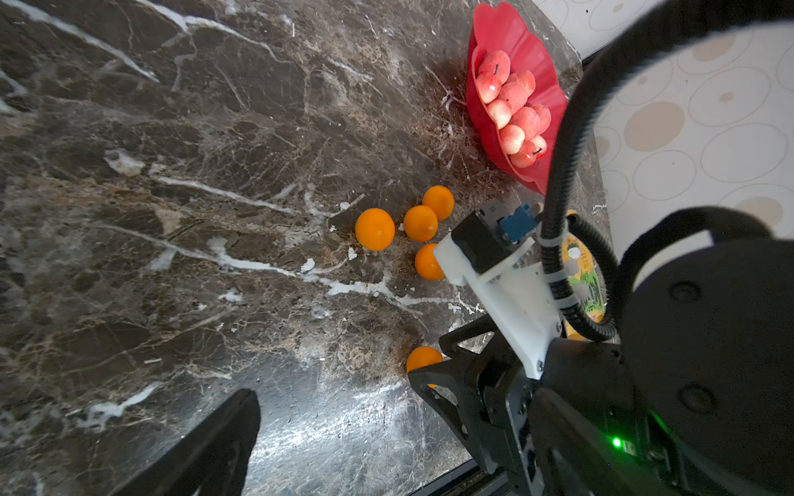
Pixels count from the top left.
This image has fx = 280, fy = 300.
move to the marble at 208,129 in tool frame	left 0.125 m, up 0.070 m and forward 0.138 m
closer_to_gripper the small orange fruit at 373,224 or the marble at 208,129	the small orange fruit
